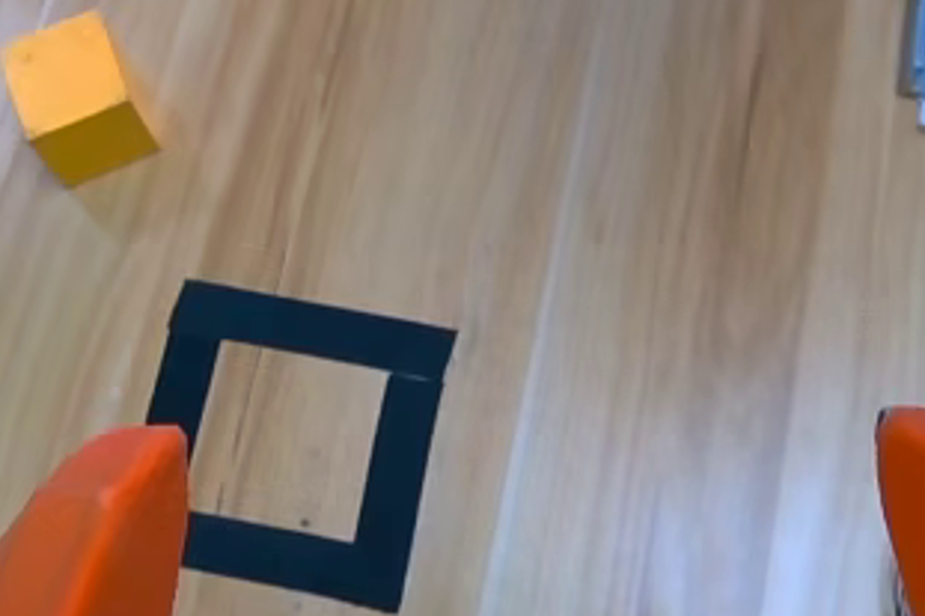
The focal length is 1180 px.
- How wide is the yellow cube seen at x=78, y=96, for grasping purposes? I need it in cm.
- It measures about 4.2 cm.
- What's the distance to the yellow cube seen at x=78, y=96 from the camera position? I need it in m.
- The yellow cube seen at x=78, y=96 sits about 0.407 m away.
